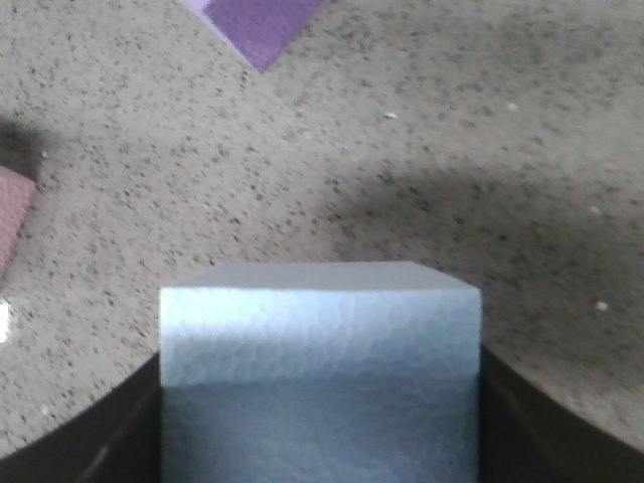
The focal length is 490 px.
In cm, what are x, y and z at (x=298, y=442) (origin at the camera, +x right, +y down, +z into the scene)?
(-0.4, 3.8, 9.0)

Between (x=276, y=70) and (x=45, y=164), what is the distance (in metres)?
0.117

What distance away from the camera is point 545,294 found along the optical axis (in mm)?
192

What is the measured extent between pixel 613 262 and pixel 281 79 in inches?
5.91

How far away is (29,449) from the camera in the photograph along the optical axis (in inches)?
2.76

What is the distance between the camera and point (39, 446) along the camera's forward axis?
0.232 feet

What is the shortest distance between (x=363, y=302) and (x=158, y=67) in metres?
0.178

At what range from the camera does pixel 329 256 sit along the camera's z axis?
0.207 metres

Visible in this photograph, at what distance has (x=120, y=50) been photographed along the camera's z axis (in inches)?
8.96

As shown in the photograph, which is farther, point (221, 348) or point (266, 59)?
point (266, 59)

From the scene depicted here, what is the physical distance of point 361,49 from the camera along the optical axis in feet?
0.681

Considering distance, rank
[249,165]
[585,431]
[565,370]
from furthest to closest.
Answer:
[249,165], [565,370], [585,431]

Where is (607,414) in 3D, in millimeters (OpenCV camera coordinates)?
(108, 69, 186)

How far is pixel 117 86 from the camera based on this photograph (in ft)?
0.746

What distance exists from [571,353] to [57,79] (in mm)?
250

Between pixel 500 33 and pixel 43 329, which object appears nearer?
pixel 500 33

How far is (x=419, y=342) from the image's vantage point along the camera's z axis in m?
0.091

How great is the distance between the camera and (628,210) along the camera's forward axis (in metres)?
0.188

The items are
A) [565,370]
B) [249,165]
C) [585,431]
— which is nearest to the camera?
[585,431]

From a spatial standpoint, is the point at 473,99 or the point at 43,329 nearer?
the point at 473,99

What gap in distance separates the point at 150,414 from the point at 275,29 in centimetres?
15.8

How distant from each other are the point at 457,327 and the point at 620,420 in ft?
0.452

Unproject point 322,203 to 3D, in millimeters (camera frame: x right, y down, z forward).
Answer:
(2, -11, 209)
